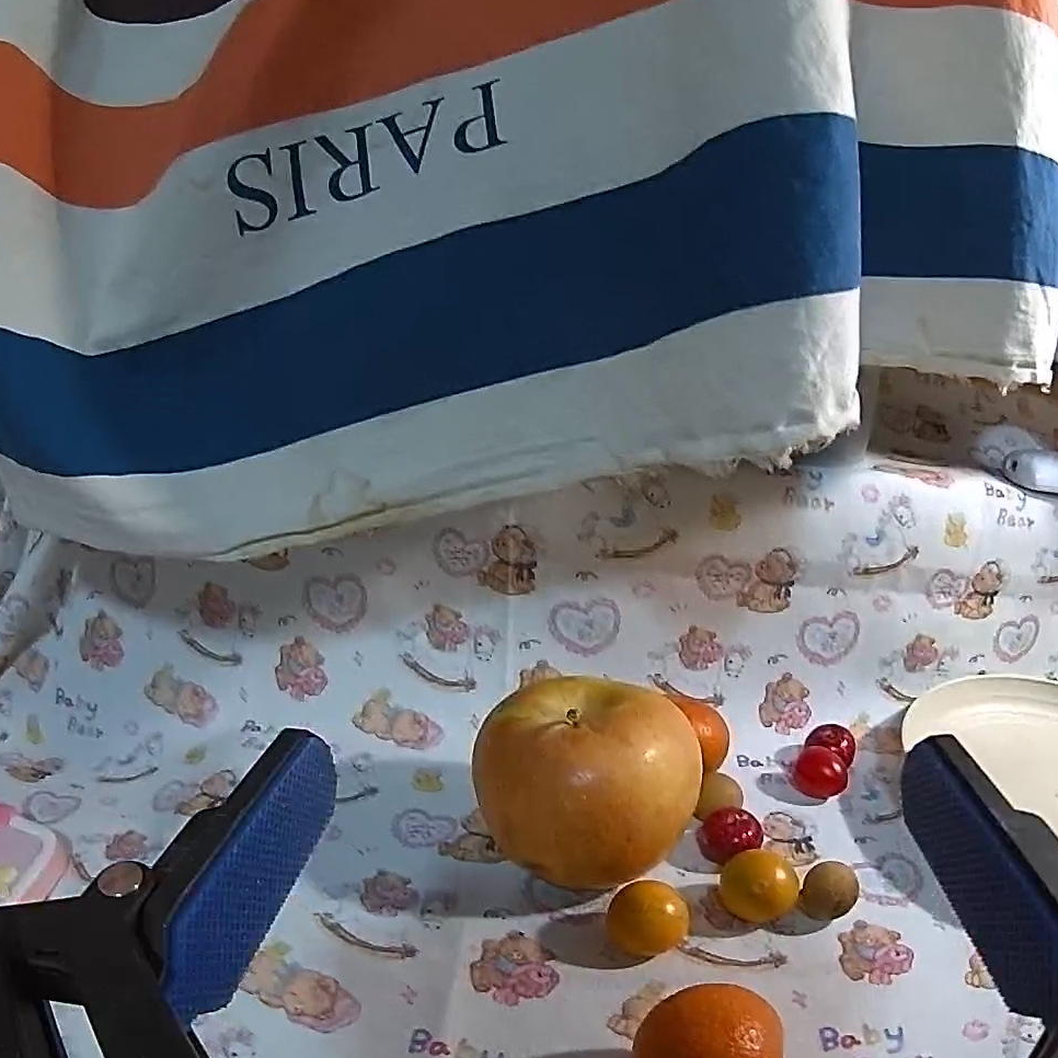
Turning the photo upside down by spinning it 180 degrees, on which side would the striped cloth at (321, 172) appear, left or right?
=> Right
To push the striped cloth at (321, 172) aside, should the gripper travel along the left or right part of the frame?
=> Left
